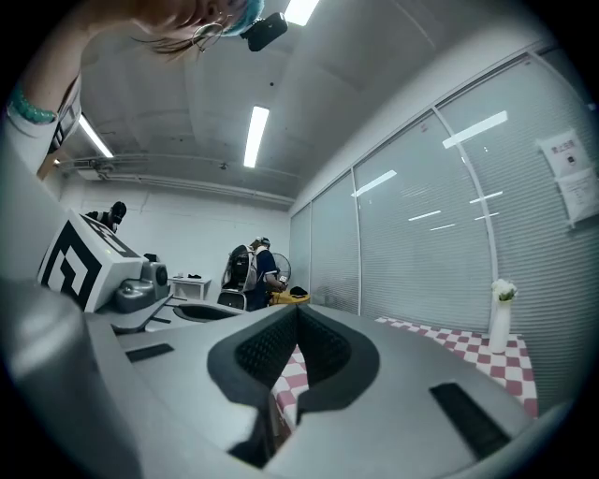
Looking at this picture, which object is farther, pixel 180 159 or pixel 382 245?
pixel 180 159

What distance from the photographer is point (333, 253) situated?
1797mm

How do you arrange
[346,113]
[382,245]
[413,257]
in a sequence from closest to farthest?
[413,257] → [382,245] → [346,113]

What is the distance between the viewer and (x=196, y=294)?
2.390 m

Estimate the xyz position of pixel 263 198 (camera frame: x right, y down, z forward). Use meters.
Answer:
(-0.846, -0.823, 3.111)

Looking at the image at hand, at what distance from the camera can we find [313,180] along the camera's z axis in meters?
2.588

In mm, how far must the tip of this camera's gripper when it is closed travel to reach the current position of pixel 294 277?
2867

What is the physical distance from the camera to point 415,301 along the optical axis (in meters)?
0.805

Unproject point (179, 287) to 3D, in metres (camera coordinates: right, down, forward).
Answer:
(-2.507, 1.097, 2.285)

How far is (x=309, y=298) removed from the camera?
5.953 feet

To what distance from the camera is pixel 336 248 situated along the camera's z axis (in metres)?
1.755

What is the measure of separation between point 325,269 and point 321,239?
455mm

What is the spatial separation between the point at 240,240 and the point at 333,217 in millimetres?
2249

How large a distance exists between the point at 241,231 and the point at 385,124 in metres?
3.245

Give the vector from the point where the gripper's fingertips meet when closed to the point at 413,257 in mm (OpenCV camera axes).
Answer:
(853, 120, 782)

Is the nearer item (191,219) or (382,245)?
(382,245)

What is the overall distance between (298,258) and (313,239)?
0.670 meters

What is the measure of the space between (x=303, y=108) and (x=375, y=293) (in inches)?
113.03

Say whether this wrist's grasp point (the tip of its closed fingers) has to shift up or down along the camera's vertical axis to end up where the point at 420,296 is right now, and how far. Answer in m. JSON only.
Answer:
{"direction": "down", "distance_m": 0.385}

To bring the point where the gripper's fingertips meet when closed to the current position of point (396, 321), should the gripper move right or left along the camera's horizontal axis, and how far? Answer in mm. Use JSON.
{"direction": "right", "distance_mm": 729}

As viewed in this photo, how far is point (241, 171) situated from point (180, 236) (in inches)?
84.07

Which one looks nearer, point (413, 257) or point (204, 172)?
point (413, 257)

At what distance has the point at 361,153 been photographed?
1466 mm

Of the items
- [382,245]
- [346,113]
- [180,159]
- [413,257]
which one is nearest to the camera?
[413,257]

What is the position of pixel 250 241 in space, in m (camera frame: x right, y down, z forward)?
(-1.168, 0.165, 3.177)

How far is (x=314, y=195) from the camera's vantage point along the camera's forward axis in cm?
242.2

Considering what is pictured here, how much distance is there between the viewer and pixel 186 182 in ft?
7.886
